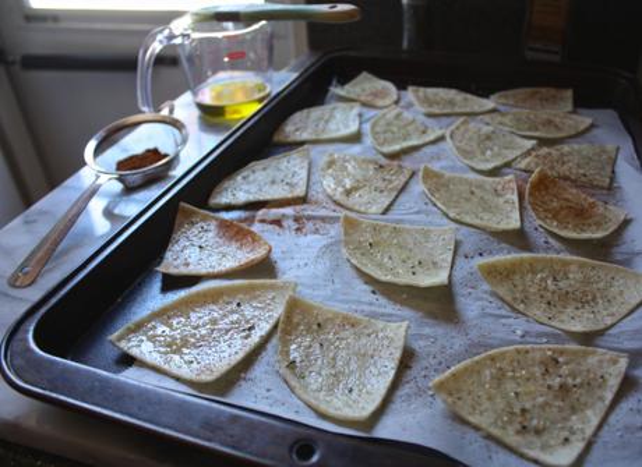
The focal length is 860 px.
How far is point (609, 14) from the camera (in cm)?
70.1
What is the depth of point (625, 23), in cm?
70.2
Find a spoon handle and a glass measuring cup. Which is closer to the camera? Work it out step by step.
Spoon handle: pixel (53, 239), depth ≈ 55.8 cm
Glass measuring cup: pixel (214, 64), depth ≈ 74.0 cm
Compare the depths: 55.8 < 74.0
Closer to the camera: spoon handle
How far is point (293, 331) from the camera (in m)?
0.50
